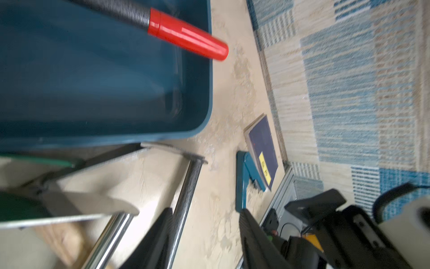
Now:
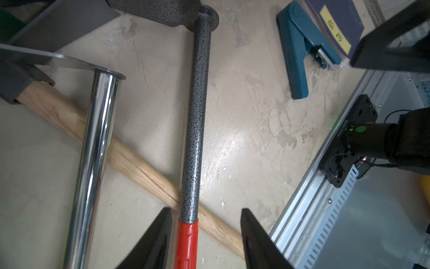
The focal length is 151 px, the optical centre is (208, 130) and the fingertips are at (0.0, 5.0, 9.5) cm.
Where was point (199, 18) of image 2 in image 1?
[196, 162]
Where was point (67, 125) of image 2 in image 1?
[67, 249]
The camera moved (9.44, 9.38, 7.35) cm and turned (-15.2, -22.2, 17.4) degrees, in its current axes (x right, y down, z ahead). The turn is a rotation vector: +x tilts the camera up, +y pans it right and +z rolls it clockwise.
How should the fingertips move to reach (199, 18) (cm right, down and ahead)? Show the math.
Match in image 1: (196, 162)
Lens distortion: small, but non-square pixels can throw off triangulation
Depth by eye ≈ 18.4 cm
Right of the camera ≈ -1.0 cm
Down from the camera ≈ -12.8 cm
From the fingertips = (right, down, depth) - fingertips = (-1.0, -12.8, 18.4) - (0.0, 5.0, 9.5) = (-1.0, -17.8, 8.9) cm
Would the fingertips close on that exact spot? no
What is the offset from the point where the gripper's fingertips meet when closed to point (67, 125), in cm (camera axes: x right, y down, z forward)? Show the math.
Match in image 1: (67, 249)
Lens distortion: small
Corrected for the turn = (67, 249) rotated by (15.2, 22.2, -17.4) degrees = (184, 198)
Disparity in x = 184 - 67 = 117 px
Pixels from centre = 184 - 208 = -24 px
Depth = (focal length × move right - pixels from centre × move ahead) / disparity = (151 × 9.44 - (-24) × 7.35) / 117 = (1425.44 - (-176.4)) / 117 = 1601.84 / 117 = 13.7 cm
Right of the camera = (x - centre x) × depth / focal length = (67 - 208) × 13.7 / 151 = -12.8 cm
Down from the camera = (y - centre y) × depth / focal length = (125 - 130) × 13.7 / 151 = -0.5 cm
From the fingertips = (right, down, depth) - fingertips = (-12.8, -0.5, 13.7) - (0.0, 5.0, 9.5) = (-12.8, -5.5, 4.2) cm
Would the fingertips close on that exact spot? no
